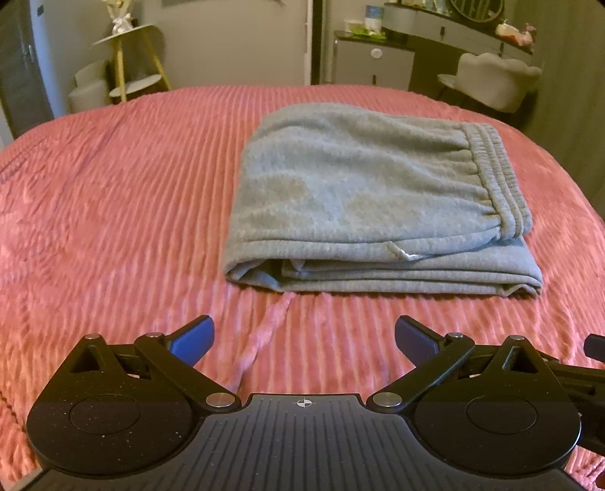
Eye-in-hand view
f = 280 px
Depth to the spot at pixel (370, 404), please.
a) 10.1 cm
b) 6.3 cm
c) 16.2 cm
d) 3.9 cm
b
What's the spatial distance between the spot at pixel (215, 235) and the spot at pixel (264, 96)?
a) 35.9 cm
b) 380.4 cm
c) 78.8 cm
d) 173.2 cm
a
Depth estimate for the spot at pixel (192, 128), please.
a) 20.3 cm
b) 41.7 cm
b
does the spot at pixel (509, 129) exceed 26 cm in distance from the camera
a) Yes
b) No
a
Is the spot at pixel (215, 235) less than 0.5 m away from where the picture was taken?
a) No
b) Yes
b
